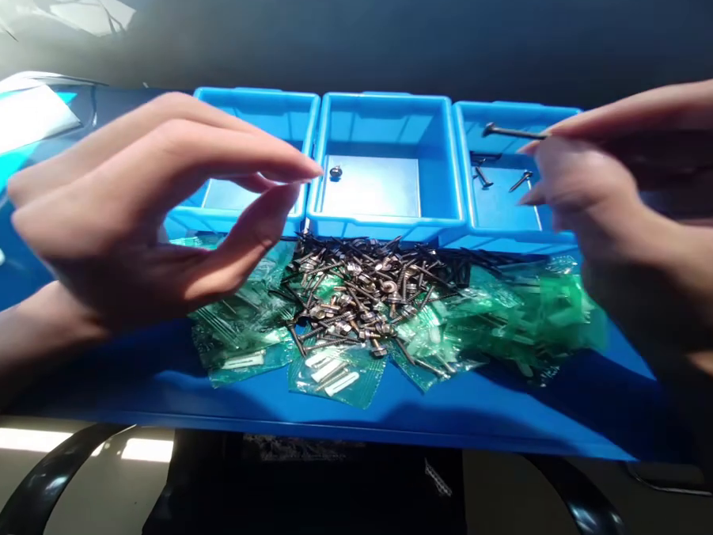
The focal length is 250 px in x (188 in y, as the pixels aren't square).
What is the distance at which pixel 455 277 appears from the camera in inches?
7.43

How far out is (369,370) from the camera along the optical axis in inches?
6.78

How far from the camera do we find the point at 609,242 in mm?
99

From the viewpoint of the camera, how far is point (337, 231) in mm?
193

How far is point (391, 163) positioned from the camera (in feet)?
0.745

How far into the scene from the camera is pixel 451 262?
19.9 cm

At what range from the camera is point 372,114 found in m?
0.204

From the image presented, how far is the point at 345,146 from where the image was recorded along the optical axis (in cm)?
23.8

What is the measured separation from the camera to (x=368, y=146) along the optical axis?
239 millimetres
